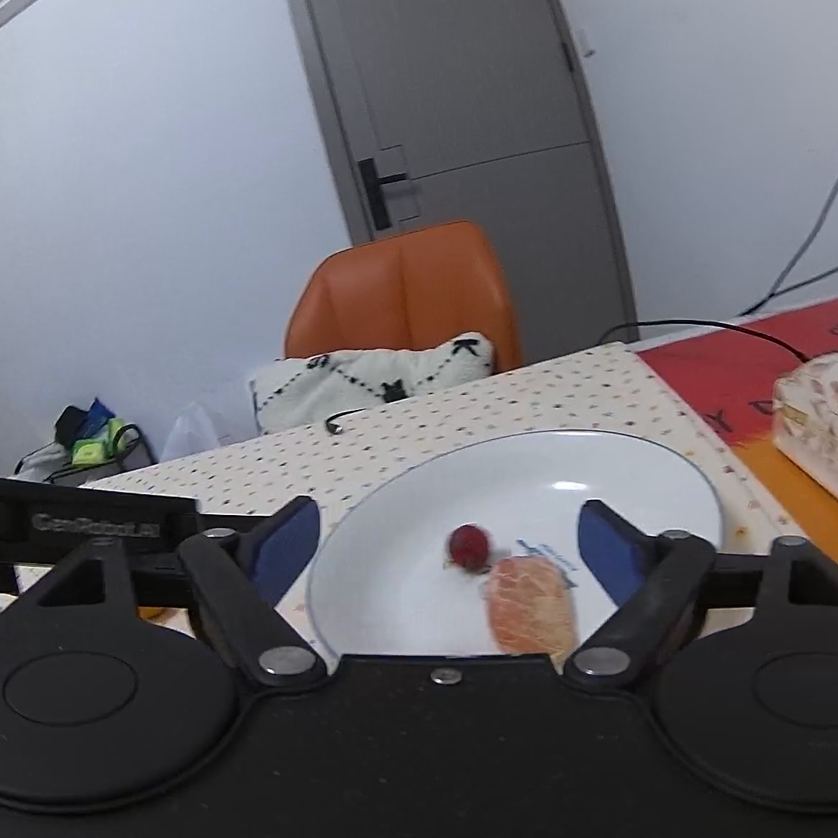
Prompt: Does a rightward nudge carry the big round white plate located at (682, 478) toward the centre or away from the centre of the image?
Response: Away from the centre

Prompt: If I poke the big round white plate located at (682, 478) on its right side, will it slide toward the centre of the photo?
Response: Yes

